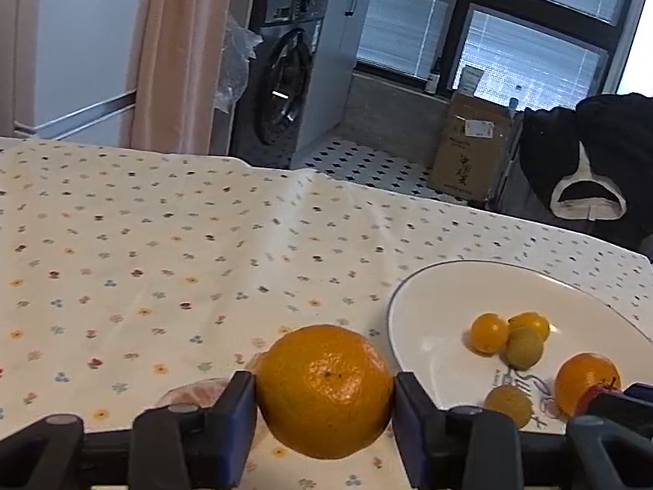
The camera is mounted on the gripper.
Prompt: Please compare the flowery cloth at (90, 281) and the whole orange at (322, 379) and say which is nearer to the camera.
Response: The whole orange is closer.

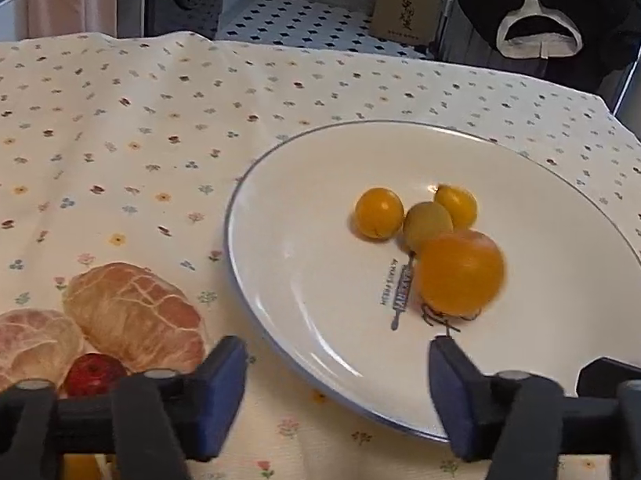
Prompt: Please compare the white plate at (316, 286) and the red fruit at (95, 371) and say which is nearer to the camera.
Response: The red fruit is closer.

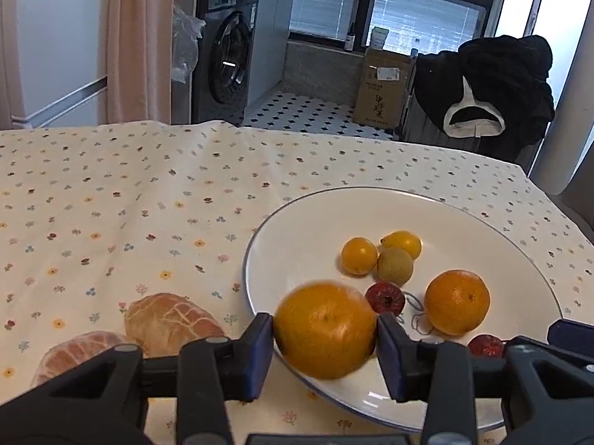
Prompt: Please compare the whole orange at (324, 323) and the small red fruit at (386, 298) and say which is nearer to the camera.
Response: The whole orange is closer.

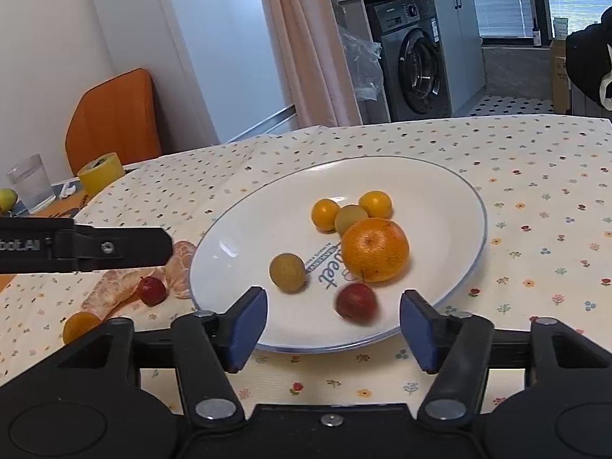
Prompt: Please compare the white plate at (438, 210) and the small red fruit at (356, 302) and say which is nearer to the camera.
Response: The small red fruit is closer.

